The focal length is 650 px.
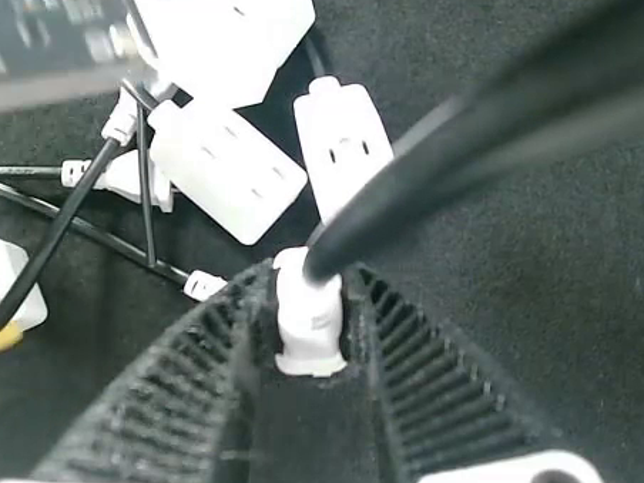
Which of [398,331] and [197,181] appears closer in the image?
[398,331]

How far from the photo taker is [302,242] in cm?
23.7

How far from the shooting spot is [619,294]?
0.231m

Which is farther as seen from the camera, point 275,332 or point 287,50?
point 287,50

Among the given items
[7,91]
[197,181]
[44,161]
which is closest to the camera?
[7,91]

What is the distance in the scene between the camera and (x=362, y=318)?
0.382 ft

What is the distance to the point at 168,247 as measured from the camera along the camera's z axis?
9.38 inches

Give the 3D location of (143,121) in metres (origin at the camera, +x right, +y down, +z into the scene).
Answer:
(-0.064, -0.043, 0.232)

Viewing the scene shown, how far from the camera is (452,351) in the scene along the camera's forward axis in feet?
0.336

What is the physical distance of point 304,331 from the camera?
12.3 cm

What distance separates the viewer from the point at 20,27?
0.351 feet

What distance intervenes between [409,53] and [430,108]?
0.025 m

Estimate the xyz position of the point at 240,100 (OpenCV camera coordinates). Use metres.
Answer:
(-0.029, -0.049, 0.225)

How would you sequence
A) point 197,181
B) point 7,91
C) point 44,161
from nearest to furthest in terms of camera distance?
point 7,91 → point 197,181 → point 44,161

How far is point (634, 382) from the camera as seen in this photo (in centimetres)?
22.4

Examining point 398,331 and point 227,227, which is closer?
point 398,331

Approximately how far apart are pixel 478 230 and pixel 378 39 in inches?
3.43

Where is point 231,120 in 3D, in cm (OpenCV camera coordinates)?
(-3.1, -4.1, 22.0)

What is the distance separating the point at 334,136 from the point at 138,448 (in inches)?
6.16

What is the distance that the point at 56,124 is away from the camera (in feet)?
0.820

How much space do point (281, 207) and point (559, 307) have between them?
0.105 metres

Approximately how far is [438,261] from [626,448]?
8.8 centimetres

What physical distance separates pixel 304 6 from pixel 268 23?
0.64 inches
